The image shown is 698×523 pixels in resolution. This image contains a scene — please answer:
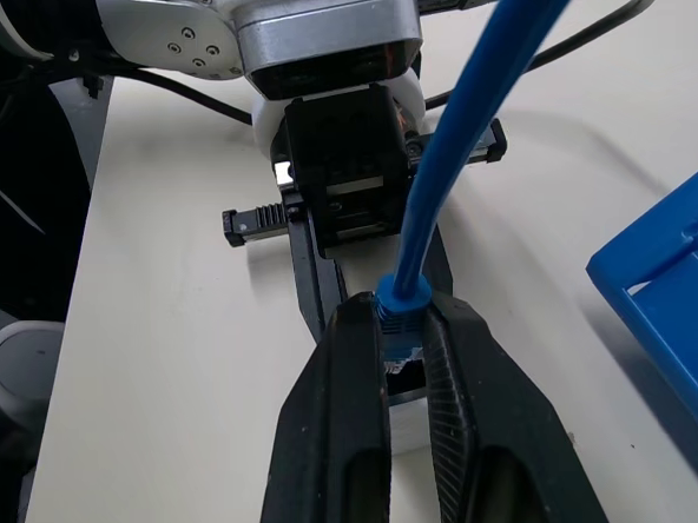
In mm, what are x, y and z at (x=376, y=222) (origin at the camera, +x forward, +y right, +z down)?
(164, 10, -14)

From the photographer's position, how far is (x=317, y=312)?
0.453ft

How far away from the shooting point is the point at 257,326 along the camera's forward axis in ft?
0.569

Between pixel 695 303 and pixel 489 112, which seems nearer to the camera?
pixel 489 112

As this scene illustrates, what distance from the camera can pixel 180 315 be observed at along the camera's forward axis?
18.2 centimetres

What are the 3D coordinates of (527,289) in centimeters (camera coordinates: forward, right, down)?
(17.5, 6.7, 1.0)

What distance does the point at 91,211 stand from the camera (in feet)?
0.746

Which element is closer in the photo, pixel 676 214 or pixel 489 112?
pixel 489 112

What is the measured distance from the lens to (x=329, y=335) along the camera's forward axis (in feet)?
0.251

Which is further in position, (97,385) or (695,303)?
(97,385)

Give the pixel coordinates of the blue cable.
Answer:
(473, 112)

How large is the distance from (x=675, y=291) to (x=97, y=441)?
184 millimetres

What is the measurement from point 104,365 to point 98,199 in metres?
0.098

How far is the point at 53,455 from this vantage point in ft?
0.510

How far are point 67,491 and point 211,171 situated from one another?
5.83 inches

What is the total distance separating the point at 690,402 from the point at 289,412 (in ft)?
0.357

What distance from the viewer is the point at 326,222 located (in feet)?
0.508

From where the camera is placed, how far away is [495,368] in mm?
69
